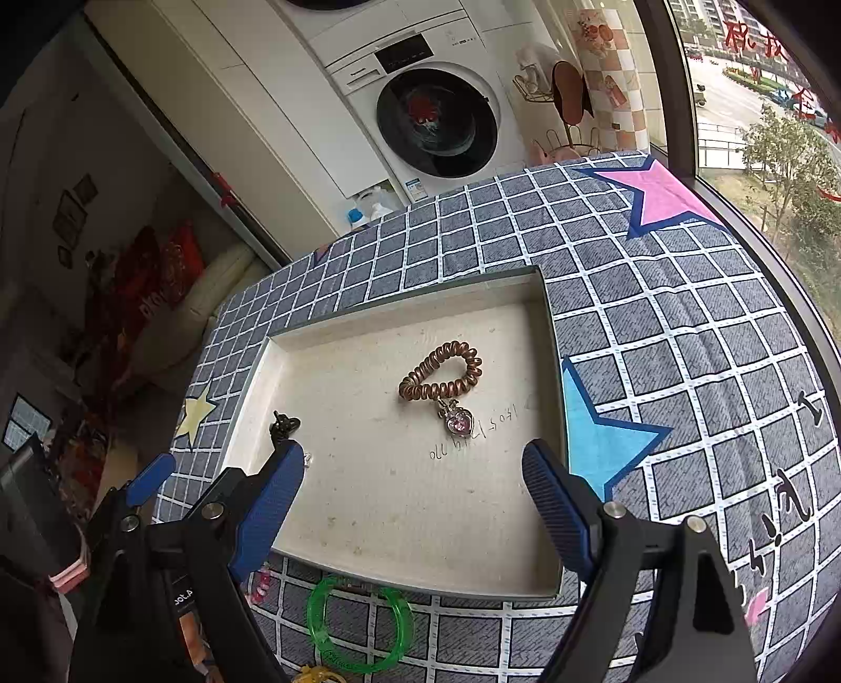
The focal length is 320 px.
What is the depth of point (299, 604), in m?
0.181
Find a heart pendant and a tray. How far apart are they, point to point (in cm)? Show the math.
Heart pendant: pixel (457, 418), depth: about 20.7 cm
Tray: pixel (401, 504), depth: about 19.6 cm
Difference across the image: about 6.7 cm
Depth difference = 20.7 - 19.6 = 1.1 cm
Distance = sqrt(difference across the image^2 + depth difference^2) = sqrt(6.7^2 + 1.1^2) = 6.8 cm
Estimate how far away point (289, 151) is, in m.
1.007
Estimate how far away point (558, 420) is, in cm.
17.9
